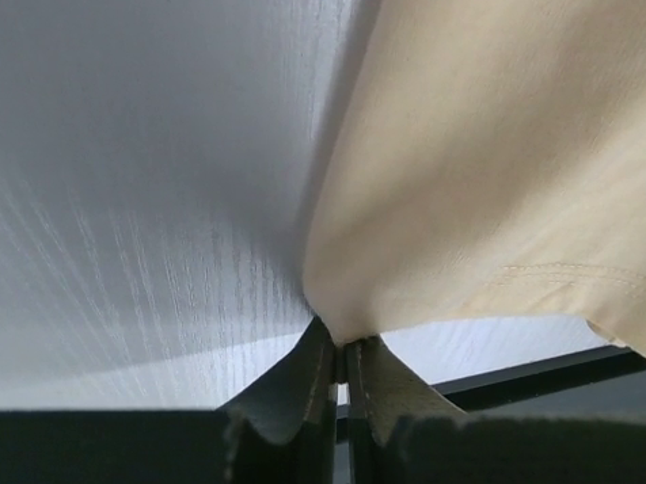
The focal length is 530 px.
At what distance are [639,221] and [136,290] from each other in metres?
0.131

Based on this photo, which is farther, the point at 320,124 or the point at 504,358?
the point at 504,358

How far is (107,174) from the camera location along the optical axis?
0.095 meters

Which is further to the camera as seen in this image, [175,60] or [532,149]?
[532,149]

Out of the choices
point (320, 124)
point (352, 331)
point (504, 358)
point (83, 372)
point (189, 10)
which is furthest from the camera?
point (504, 358)

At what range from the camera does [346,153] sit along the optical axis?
10.2cm

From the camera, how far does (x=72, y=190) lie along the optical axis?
0.313ft

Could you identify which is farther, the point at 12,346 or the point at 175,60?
the point at 12,346

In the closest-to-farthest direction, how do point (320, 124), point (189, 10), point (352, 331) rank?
1. point (189, 10)
2. point (320, 124)
3. point (352, 331)

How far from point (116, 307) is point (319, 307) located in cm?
4.8

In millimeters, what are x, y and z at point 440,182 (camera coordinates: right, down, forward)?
(25, -13, 114)

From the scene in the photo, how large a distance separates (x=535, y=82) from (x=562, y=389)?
0.190 m

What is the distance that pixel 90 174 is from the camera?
0.307 feet

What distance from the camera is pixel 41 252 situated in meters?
0.105

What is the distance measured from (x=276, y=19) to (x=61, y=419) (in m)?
0.064

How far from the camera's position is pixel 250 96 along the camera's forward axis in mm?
89

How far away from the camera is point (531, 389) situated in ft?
0.764

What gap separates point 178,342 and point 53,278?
41mm

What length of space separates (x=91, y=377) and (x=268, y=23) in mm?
110

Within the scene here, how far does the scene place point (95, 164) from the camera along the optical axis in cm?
9.2

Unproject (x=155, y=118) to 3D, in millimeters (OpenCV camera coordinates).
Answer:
(-27, -20, 88)

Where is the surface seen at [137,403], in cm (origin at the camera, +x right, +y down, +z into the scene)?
(-5.7, 5.0, 16.5)

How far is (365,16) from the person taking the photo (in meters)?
0.083
